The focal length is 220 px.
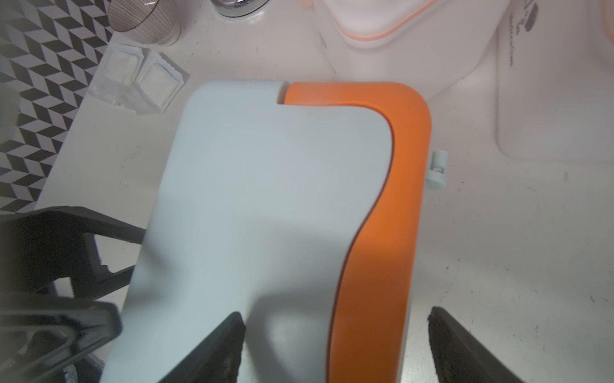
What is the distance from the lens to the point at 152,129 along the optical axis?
0.376 m

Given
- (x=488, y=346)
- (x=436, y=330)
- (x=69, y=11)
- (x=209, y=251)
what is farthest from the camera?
(x=69, y=11)

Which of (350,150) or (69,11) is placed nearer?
(350,150)

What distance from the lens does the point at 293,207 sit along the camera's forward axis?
100 millimetres

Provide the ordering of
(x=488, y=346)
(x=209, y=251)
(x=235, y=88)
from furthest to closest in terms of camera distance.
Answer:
(x=488, y=346), (x=235, y=88), (x=209, y=251)

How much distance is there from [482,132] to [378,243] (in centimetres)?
23.4

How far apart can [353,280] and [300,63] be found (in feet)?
1.080

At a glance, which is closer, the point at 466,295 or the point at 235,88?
the point at 235,88

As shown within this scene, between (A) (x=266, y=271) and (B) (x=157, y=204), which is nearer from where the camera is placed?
(A) (x=266, y=271)

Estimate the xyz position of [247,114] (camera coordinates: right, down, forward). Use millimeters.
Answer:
(-41, -45, 120)

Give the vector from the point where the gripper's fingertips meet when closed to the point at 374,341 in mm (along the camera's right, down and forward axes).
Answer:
(19, -2, -16)

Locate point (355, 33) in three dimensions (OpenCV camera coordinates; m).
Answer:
(0.022, -0.101, 0.138)

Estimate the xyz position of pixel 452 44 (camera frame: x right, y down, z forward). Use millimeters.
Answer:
(112, -125, 184)

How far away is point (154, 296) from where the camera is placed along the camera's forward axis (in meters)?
0.113

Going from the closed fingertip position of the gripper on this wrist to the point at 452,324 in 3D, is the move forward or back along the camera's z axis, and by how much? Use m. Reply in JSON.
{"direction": "back", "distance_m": 0.020}

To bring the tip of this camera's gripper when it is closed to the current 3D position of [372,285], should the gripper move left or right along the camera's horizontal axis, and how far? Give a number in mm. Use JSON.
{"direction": "right", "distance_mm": 19}

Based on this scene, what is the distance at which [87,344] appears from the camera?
0.292ft

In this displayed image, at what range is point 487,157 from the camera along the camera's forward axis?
0.762ft

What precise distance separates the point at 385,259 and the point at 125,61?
2.055ft

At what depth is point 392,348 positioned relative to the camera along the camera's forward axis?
0.078 m

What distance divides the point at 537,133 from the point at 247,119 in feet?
0.737

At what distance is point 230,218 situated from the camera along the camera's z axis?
10.9cm

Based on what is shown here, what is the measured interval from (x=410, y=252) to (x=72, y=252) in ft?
0.702

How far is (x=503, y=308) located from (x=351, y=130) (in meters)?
0.226

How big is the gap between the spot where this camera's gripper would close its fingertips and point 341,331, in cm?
1.5

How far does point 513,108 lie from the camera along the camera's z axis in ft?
0.659

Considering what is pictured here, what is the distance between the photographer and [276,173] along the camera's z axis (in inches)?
4.19
